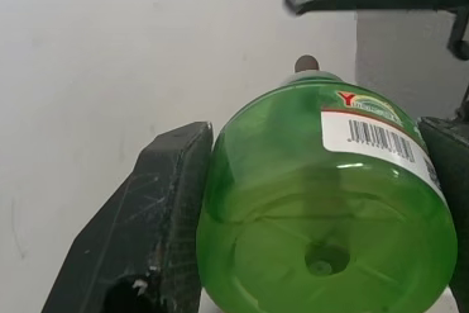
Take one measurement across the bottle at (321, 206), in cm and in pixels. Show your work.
True size ≈ 3.9 cm
Endpoints: (202, 206), (448, 206)
Apparent size = 448 − 202 = 246 px
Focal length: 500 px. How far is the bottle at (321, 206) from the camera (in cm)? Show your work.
Distance = focal length × true size / apparent size = 500 × 3.9 / 246 = 7.9 cm
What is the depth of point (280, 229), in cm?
7.8
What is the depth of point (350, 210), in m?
0.074
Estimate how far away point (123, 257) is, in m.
0.062
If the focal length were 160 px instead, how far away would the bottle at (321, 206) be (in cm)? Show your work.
Distance = focal length × true size / apparent size = 160 × 3.9 / 246 = 2.5 cm
